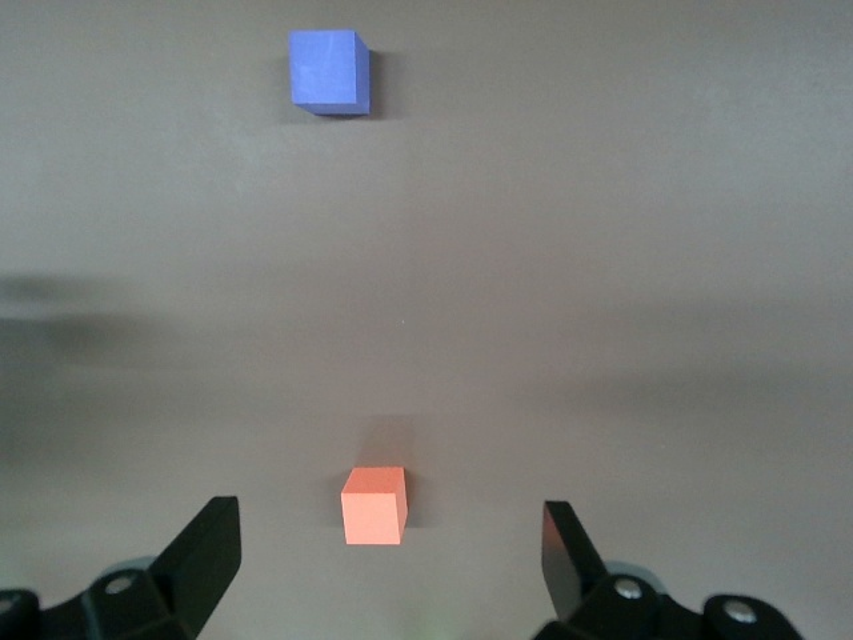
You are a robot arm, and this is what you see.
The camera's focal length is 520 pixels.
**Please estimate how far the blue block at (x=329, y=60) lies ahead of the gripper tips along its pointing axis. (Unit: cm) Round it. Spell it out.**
Thirty-two centimetres.

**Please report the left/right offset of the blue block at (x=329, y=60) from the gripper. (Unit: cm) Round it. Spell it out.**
Left by seven centimetres.

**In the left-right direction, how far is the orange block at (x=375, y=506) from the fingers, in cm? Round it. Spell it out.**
Left by four centimetres.

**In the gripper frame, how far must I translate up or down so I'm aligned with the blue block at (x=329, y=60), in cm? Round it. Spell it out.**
Up by twenty-five centimetres.

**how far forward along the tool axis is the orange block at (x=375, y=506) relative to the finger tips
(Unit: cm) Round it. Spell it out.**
Thirty-seven centimetres.

